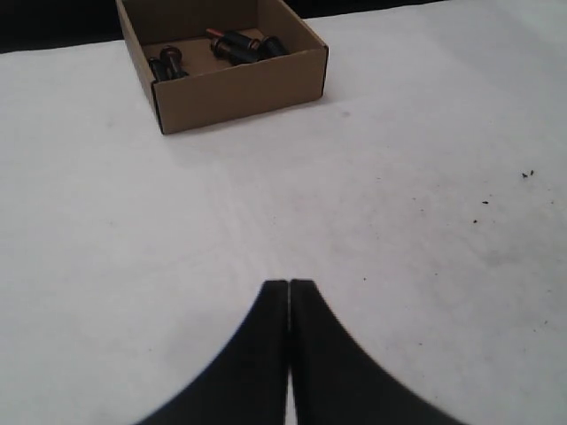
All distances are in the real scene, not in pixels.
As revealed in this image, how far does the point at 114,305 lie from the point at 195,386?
0.658ft

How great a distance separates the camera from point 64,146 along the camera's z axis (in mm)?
340

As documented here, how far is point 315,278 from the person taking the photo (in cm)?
26.7

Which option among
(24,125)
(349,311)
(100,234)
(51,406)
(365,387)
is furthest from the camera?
(24,125)

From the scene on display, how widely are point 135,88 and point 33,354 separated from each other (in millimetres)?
246

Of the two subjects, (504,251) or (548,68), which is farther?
(548,68)

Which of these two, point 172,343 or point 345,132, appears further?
point 345,132

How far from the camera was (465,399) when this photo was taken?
22.2 centimetres

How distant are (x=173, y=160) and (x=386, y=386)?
290 millimetres

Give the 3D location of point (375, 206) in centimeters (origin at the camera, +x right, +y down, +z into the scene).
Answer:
(6.5, 0.9, 31.1)

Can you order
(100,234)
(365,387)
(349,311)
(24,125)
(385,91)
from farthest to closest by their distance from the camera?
(385,91)
(24,125)
(100,234)
(349,311)
(365,387)

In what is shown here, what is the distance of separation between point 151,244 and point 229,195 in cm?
6.5

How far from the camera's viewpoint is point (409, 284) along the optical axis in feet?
0.877

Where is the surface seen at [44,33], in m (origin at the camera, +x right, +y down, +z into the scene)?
(-0.255, -0.171, 0.471)

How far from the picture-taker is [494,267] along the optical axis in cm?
27.9

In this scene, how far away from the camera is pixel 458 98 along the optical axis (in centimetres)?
40.9

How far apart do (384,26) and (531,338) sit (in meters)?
0.376

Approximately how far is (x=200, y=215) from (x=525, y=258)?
0.215 m

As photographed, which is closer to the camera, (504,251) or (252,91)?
(504,251)

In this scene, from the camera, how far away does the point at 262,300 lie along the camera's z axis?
0.333 ft

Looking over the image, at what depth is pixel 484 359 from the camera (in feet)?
0.777

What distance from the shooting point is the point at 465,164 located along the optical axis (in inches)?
13.61

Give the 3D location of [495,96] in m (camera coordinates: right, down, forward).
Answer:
(0.198, -0.091, 0.412)
